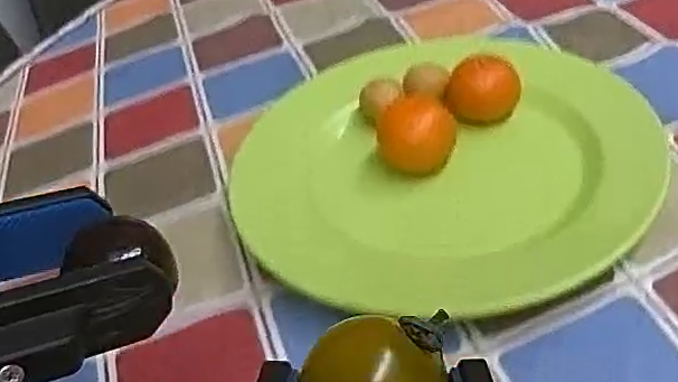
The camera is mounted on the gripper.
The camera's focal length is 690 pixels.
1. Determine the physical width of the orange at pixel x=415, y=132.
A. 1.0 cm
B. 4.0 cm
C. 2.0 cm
B
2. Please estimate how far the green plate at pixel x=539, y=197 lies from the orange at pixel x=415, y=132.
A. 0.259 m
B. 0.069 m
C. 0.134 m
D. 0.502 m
B
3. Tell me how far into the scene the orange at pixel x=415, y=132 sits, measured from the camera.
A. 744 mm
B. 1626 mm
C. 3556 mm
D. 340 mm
D
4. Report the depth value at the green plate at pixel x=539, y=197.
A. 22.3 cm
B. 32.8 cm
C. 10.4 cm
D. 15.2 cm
B
